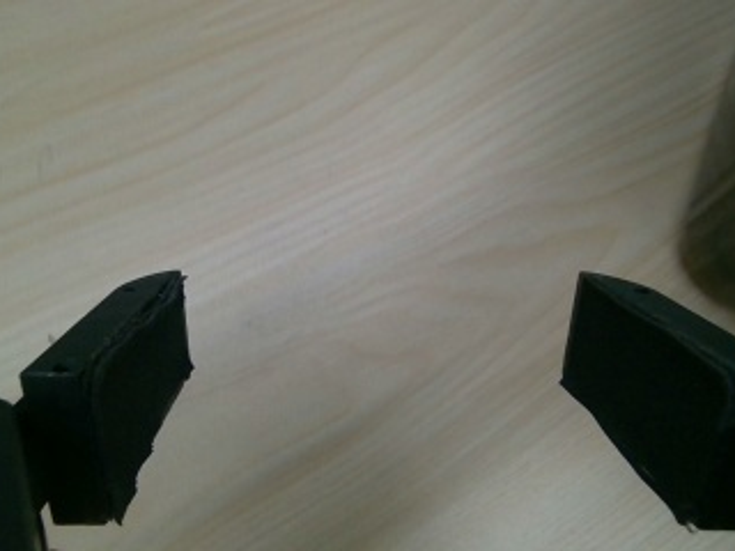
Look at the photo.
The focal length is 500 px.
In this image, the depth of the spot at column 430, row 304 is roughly 0.189 metres.
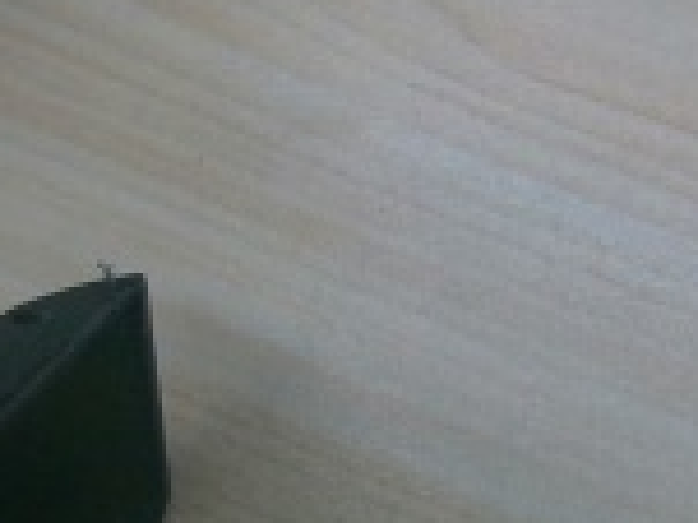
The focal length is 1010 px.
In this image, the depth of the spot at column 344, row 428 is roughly 0.104 metres.
